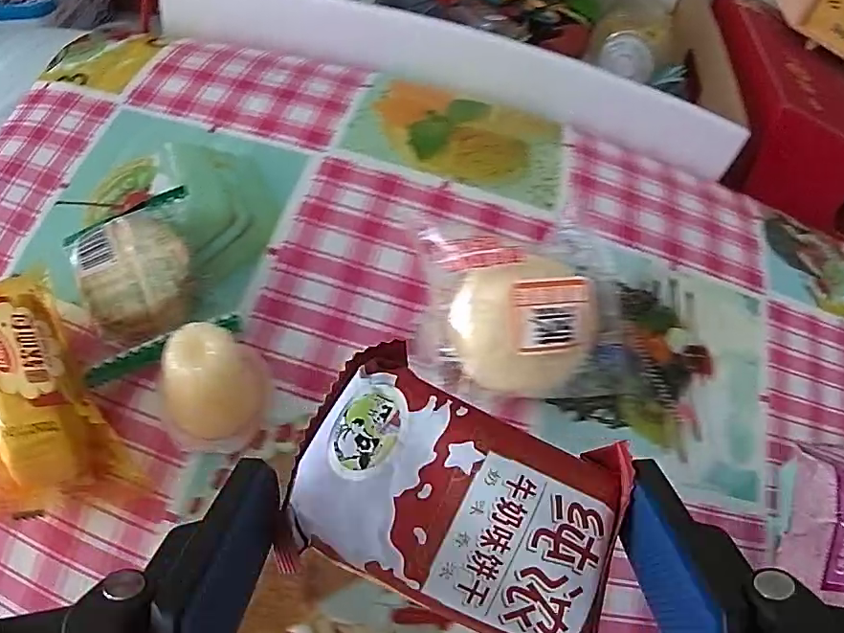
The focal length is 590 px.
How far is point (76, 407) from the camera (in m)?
0.167
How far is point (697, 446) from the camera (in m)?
0.248
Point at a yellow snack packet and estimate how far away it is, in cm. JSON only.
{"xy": [49, 446], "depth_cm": 15.6}
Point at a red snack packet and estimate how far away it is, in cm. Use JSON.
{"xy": [495, 529], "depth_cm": 10.8}
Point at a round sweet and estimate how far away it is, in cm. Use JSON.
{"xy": [484, 326], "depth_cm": 21.5}
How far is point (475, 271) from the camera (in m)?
0.215
